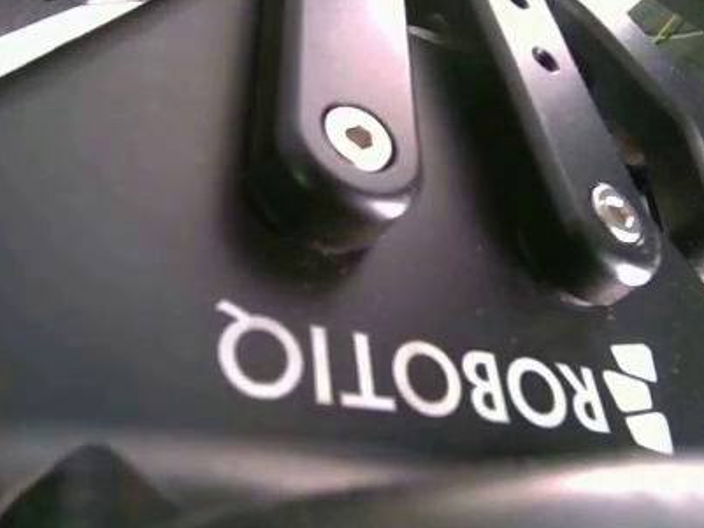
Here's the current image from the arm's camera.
how far away is pixel <381, 167> from the camera in this shot
In centimetres, please. Just the number. 7.6
I want to know how far pixel <67, 197> is from the camera. In centimetres, please. Just the number. 6.5
Which is further off, pixel <689, 314> or pixel <251, 351>? pixel <689, 314>
is pixel <418, 400> further away than 10 centimetres from cam no
what's the real distance pixel <418, 400> to pixel <264, 214>
In centimetres, please. Just the number. 2.5
If I drew a straight line from pixel <67, 197> to pixel <251, 351>, how long would it be? In centimetres, please. Just the number. 2.3
Checking: how far is pixel <550, 400> from my camera right now? In centimetres, please. Just the number. 7.9
